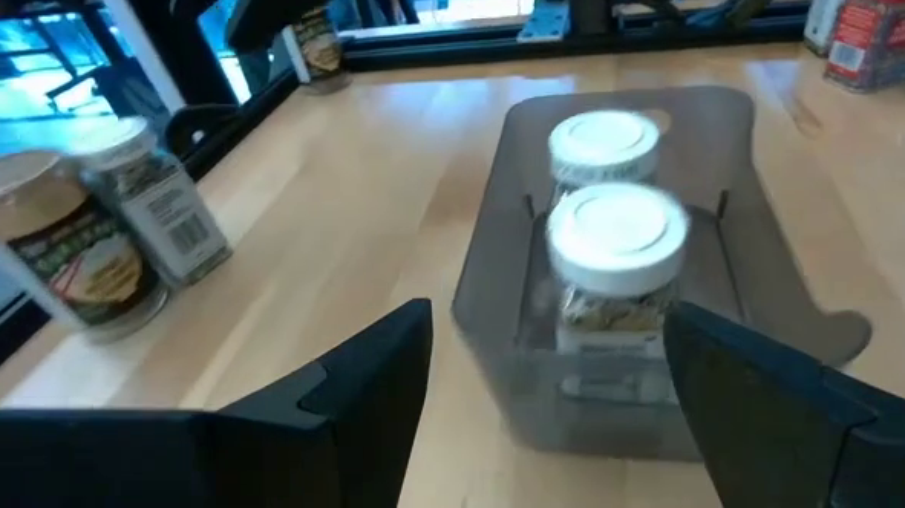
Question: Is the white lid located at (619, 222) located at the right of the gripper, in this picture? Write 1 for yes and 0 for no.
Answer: 1

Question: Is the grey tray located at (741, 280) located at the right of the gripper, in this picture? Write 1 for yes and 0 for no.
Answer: 1

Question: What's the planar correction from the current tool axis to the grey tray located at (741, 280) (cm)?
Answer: right 12.9 centimeters / down 6.0 centimeters

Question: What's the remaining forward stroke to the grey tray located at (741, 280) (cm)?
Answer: 15.3 centimeters

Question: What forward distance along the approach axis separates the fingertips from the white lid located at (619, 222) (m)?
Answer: 0.058 meters

